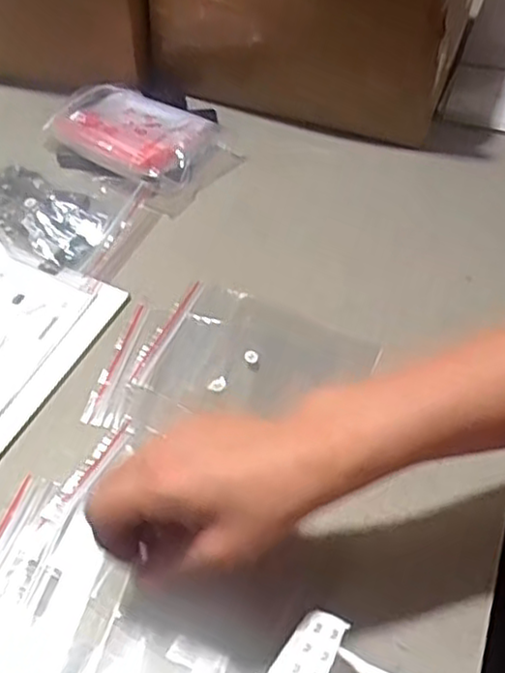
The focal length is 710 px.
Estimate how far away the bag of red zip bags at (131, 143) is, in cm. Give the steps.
Edge pixels: (69, 99), (211, 184)
True span ≈ 16.6 cm
Span in the image = √((211 − 69)² + (184 − 99)²) = 165 px
Distance from the camera = focal length × true span / span in the image = 710 × 16.6 / 165 = 71.4 cm
